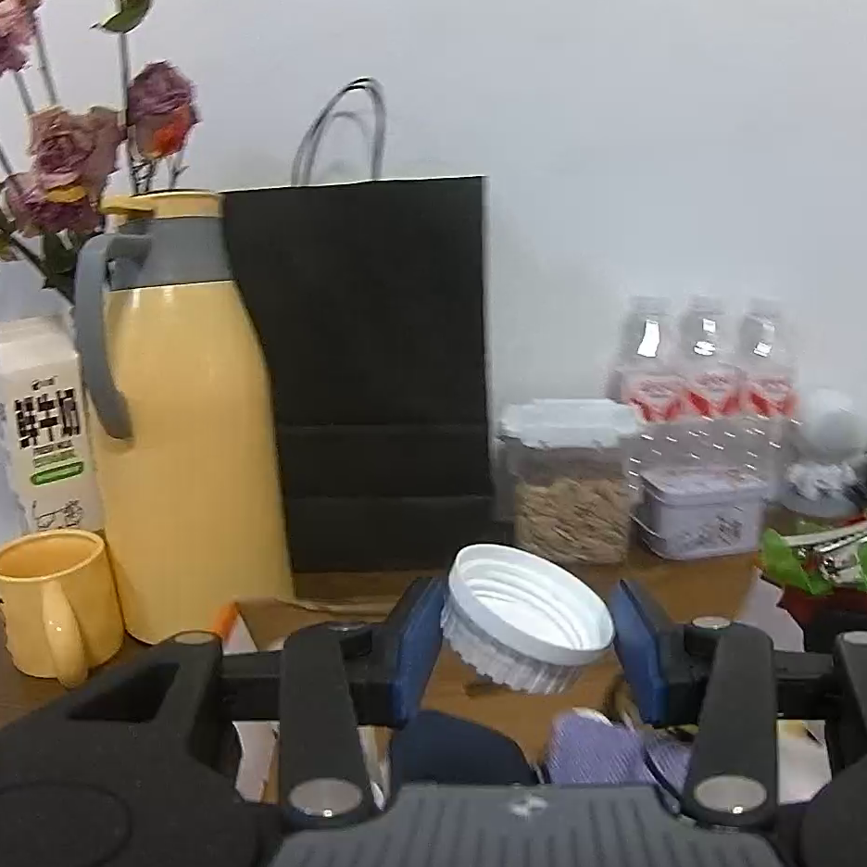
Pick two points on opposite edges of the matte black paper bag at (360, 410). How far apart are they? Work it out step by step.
Real span ~ 32.4 cm
Opposite edges: (352, 184), (366, 569)
Span in pixels = sqrt((366 - 352)**2 + (569 - 184)**2) = 385 px
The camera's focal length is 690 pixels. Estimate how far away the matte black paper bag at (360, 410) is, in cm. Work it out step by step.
Distance from the camera = focal length * real span / span in pixels = 690 * 32.4 / 385 = 58.1 cm
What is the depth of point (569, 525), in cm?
57.7
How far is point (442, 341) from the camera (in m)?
0.55
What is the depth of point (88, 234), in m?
0.44
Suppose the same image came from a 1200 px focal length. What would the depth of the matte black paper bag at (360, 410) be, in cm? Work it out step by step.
Distance from the camera = focal length * real span / span in pixels = 1200 * 32.4 / 385 = 101.0 cm
